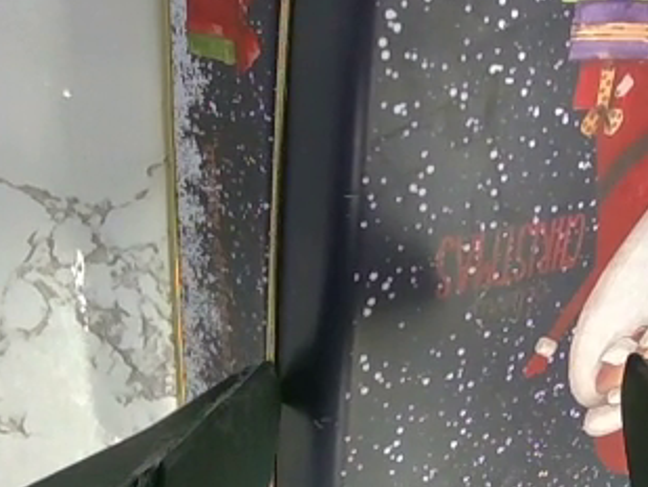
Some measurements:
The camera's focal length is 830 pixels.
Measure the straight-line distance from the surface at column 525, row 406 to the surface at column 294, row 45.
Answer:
94 millimeters
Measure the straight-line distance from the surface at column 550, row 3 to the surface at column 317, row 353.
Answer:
74 millimeters
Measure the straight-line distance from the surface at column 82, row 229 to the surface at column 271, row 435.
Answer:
65 millimeters
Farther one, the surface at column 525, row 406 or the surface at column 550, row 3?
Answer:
the surface at column 525, row 406
